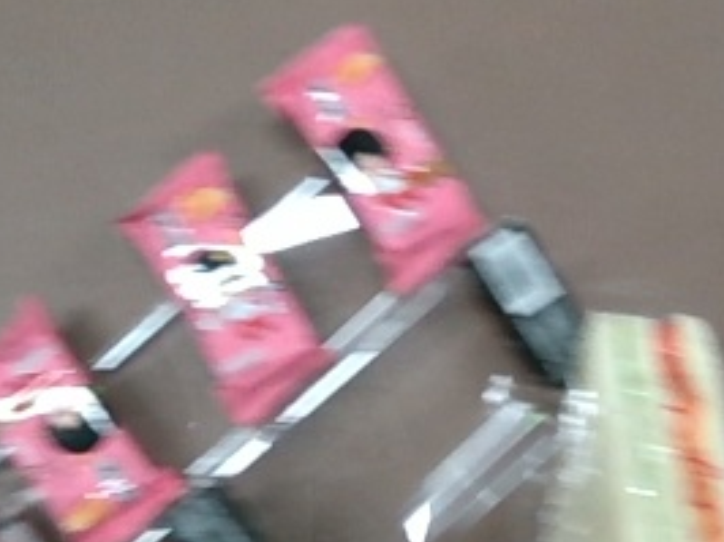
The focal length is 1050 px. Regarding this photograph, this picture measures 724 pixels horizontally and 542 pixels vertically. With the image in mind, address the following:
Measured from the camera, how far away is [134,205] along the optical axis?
1.919 feet

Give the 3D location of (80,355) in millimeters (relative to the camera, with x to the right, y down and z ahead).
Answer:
(-151, 47, 575)

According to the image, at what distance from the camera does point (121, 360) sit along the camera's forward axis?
574 millimetres

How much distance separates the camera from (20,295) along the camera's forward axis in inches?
22.69

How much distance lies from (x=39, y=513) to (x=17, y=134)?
0.202m

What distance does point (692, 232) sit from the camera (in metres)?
0.598

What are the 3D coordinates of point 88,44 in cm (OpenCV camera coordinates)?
(-14.5, -11.9, 59.4)

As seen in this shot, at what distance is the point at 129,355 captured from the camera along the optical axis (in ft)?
1.885

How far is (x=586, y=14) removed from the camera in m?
0.609

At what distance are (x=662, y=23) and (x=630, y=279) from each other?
0.147 metres

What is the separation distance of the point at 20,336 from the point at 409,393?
20.3 cm

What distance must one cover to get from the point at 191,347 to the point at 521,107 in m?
0.226

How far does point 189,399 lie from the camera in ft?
1.876

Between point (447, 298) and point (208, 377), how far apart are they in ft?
0.452

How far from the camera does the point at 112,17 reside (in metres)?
0.596

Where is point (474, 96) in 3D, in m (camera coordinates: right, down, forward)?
(0.064, -0.096, 0.601)

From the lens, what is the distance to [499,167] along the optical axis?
1.957 feet

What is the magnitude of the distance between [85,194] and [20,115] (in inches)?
2.11
